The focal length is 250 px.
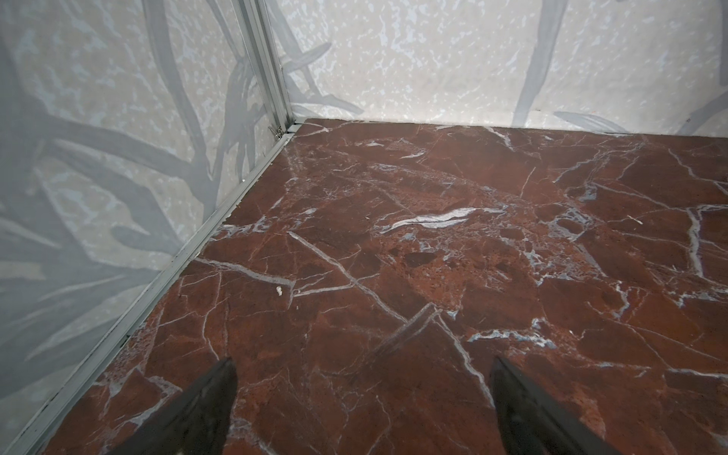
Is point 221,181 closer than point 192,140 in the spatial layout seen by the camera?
No

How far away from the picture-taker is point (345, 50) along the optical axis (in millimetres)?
380

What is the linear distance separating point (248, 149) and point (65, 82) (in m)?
0.214

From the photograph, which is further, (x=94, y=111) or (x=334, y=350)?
(x=94, y=111)

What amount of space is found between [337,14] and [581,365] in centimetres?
44.1

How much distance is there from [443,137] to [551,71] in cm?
16.0

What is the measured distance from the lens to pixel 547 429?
65 millimetres

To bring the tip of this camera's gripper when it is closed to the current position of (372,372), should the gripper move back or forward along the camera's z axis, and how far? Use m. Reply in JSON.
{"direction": "forward", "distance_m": 0.073}

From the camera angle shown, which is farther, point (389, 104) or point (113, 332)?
point (389, 104)

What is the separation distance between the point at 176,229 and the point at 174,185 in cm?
4.9

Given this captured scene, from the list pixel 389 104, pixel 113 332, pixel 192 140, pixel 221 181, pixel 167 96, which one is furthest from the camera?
pixel 389 104

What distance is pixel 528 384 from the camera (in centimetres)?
7.5

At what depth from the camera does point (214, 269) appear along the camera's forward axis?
0.760ft

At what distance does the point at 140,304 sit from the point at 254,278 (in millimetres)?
145

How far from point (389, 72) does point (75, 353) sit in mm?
468

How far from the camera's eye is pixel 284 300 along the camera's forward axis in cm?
20.6

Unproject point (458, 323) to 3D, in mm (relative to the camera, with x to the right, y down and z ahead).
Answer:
(69, 66, 184)

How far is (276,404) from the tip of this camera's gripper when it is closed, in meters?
0.099

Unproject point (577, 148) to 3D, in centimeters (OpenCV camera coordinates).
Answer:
(26.3, -9.0, 31.1)

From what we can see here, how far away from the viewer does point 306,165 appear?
0.331 meters

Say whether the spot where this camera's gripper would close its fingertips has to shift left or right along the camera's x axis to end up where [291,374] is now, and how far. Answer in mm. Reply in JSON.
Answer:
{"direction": "left", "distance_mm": 46}

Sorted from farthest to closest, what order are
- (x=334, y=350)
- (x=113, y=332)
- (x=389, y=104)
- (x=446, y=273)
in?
(x=389, y=104)
(x=113, y=332)
(x=446, y=273)
(x=334, y=350)

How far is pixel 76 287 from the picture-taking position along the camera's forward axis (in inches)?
8.90

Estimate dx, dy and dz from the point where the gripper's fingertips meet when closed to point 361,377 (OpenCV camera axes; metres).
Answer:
(0.000, 0.040, 0.071)

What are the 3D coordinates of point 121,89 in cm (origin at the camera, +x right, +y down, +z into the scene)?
(-23.0, -12.2, 24.3)

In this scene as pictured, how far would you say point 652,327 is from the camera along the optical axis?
0.563 feet

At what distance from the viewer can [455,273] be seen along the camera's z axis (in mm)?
211
